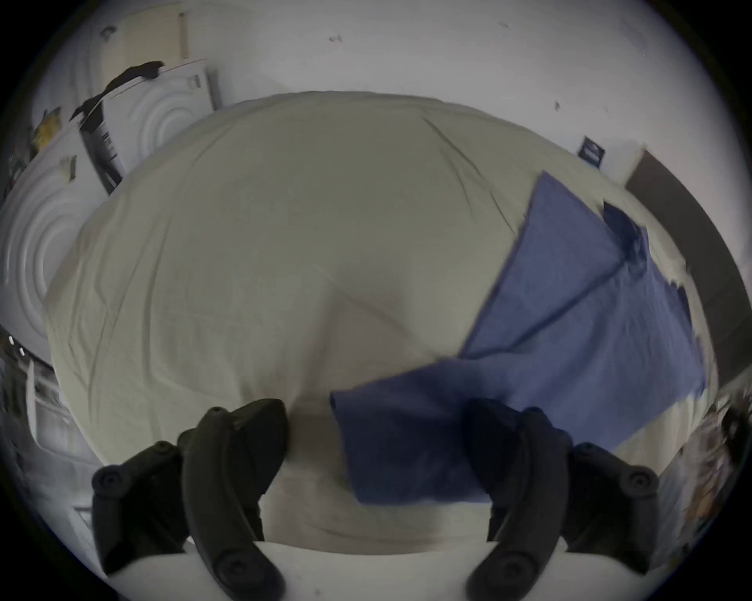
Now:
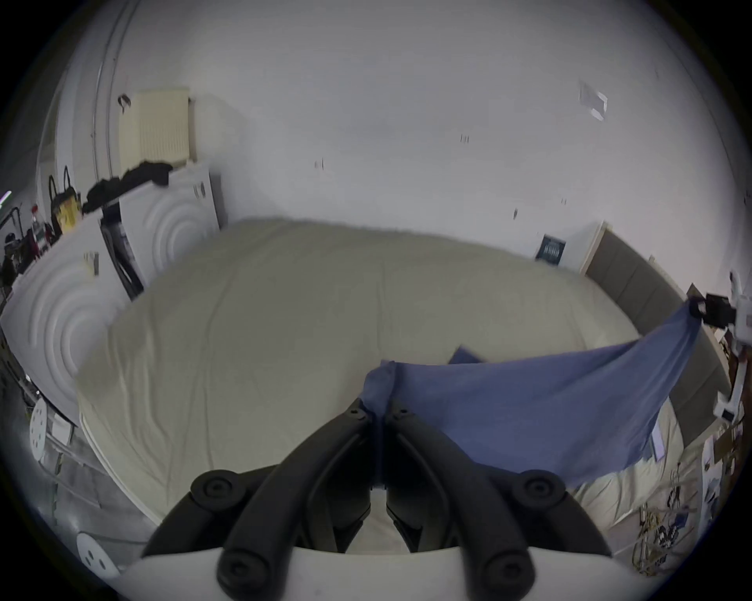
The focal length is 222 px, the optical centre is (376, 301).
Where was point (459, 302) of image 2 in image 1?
[518, 147]
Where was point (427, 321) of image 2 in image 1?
[490, 147]
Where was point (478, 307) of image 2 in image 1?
[540, 157]
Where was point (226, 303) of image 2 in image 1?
[222, 143]
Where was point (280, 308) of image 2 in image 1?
[293, 130]
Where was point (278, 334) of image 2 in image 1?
[291, 144]
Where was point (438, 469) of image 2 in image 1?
on the gripper
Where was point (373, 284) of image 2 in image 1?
[413, 116]
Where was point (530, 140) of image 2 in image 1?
out of view
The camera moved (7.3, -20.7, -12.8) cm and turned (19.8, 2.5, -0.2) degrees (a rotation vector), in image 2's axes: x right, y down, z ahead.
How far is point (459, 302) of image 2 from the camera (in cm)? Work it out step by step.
Same point in image 1: (518, 147)
Lens distortion: too large to triangulate
Estimated depth ≈ 59.5 cm
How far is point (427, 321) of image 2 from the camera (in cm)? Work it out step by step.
Same point in image 1: (490, 147)
Lens distortion: too large to triangulate
Estimated depth ≈ 52.8 cm
